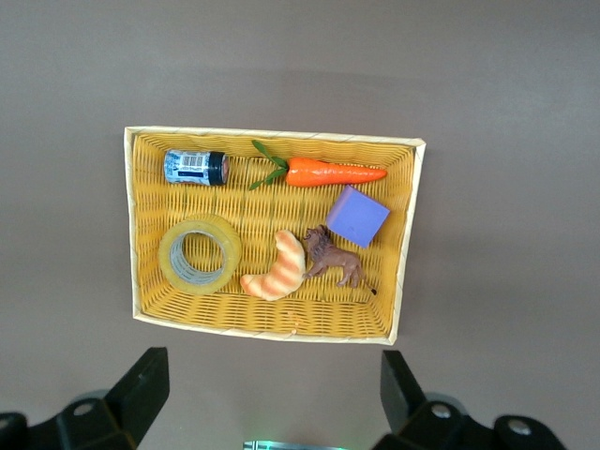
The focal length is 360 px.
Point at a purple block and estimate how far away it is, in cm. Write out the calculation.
Position in the image: (357, 216)
Endpoints: (344, 236), (369, 196)
Apparent span = √((369 − 344)² + (236 − 196)²) = 47 px
True span ≈ 6.3 cm
Depth = focal length × true span / apparent span = 360 × 6.3 / 47 = 48.3 cm
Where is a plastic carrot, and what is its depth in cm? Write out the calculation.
Position in the image: (305, 172)
Endpoints: (279, 166), (386, 173)
Apparent span = √((386 − 279)² + (173 − 166)²) = 107 px
True span ≈ 15.4 cm
Depth = focal length × true span / apparent span = 360 × 15.4 / 107 = 51.8 cm
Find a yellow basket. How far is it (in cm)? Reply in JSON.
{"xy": [323, 311], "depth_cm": 55.9}
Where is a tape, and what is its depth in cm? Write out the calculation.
Position in the image: (184, 277)
Endpoints: (161, 267), (240, 245)
Apparent span = √((240 − 161)² + (267 − 245)²) = 82 px
True span ≈ 11.8 cm
Depth = focal length × true span / apparent span = 360 × 11.8 / 82 = 51.8 cm
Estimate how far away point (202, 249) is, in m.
0.570
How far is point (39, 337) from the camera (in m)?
0.614
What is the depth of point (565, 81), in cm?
50.1
